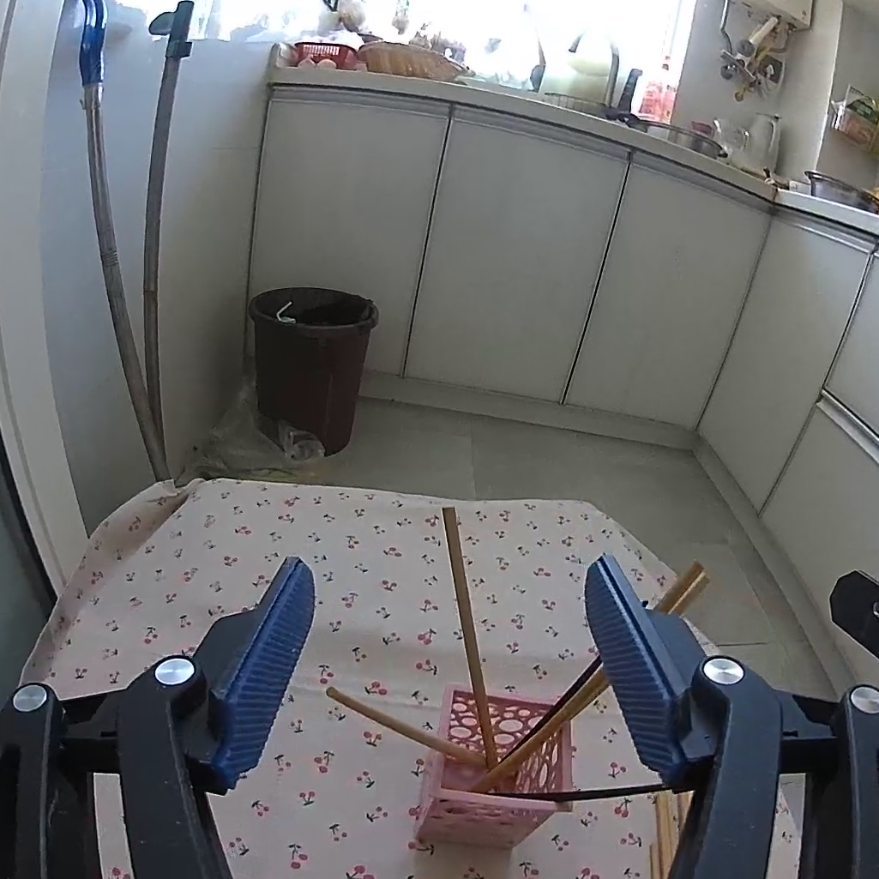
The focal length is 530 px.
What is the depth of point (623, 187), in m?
1.033
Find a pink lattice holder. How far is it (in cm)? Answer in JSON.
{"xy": [454, 815], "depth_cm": 24.6}
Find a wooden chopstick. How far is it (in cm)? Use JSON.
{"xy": [478, 679], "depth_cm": 28.0}
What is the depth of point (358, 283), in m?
1.146
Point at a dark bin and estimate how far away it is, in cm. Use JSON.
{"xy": [312, 350], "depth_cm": 92.6}
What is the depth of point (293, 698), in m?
0.352
